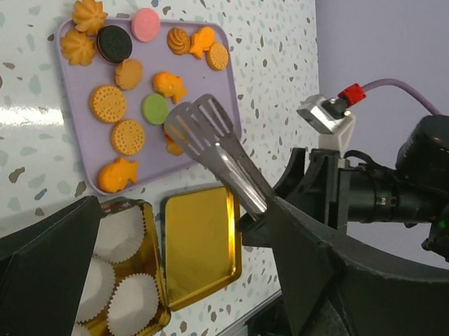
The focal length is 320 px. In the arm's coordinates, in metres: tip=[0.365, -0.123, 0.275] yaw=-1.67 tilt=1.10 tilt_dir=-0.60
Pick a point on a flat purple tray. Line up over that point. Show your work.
Flat purple tray: at (73, 127)
Where the gripper would land: (19, 181)
Error right in the picture ~ 0.055 m
Error up in the picture ~ 0.063 m
Picture right, in the arm's axes = (cos(yaw), sin(yaw)) = (cos(-1.67), sin(-1.67)) = (-0.099, -0.995)
Picture up, in the arm's axes = (-sin(yaw), cos(yaw)) = (0.995, -0.099)
Move = error right * picture right + error up * picture up = 0.055 * (-0.099, -0.995) + 0.063 * (0.995, -0.099) = (0.057, -0.061) m
Goal = tip + move = (0.365, -0.123) + (0.057, -0.061) = (0.422, -0.184) m
Length of the move = sqrt(0.057**2 + (-0.061)**2) = 0.083 m
Lined up before the move (within 0.02 m)? 0.083 >= 0.02, so no
